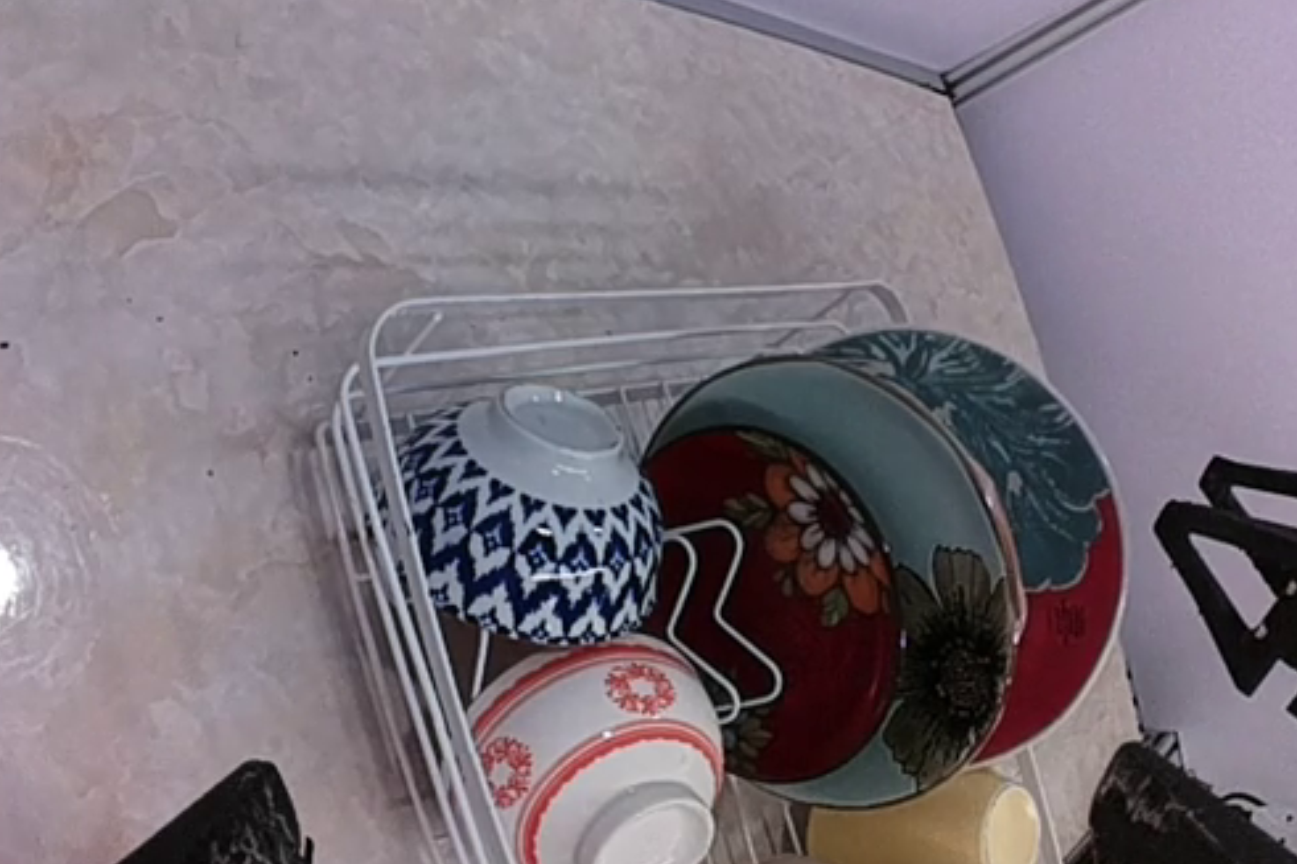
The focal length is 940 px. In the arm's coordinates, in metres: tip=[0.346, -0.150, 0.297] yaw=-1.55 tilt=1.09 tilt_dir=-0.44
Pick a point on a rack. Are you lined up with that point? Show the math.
Rack: pixel (630, 350)
Where the gripper would land if lowered vertically: (187, 765)
Offset right in the picture ≈ 0.203 m
Offset up in the picture ≈ 0.234 m
Picture right, in the arm's axes = (cos(yaw), sin(yaw)) = (cos(-1.55), sin(-1.55)) = (0.021, -1.000)
Picture up, in the arm's axes = (-sin(yaw), cos(yaw)) = (1.000, 0.021)
Move = offset right · picture right + offset up · picture up = 0.203 · (0.021, -1.000) + 0.234 · (1.000, 0.021) = (0.238, -0.198) m
New position = tip + move = (0.346, -0.150) + (0.238, -0.198) = (0.584, -0.348) m
Distance to move = √(0.238² + (-0.198)²) = 0.310 m
Lined up (within 0.02 m)? 0.310 ≥ 0.02, so no
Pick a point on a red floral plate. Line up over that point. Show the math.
Red floral plate: pixel (812, 595)
Where the gripper would land if lowered vertically: (187, 765)
Offset right in the picture ≈ 0.211 m
Offset up in the picture ≈ 0.080 m
Picture right, in the arm's axes = (cos(yaw), sin(yaw)) = (cos(-1.55), sin(-1.55)) = (0.021, -1.000)
Picture up, in the arm's axes = (-sin(yaw), cos(yaw)) = (1.000, 0.021)
Move = offset right · picture right + offset up · picture up = 0.211 · (0.021, -1.000) + 0.080 · (1.000, 0.021) = (0.084, -0.209) m
New position = tip + move = (0.346, -0.150) + (0.084, -0.209) = (0.430, -0.359) m
Distance to move = √(0.084² + (-0.209)²) = 0.225 m
Lined up before moving (within 0.02 m)? 0.225 ≥ 0.02, so no
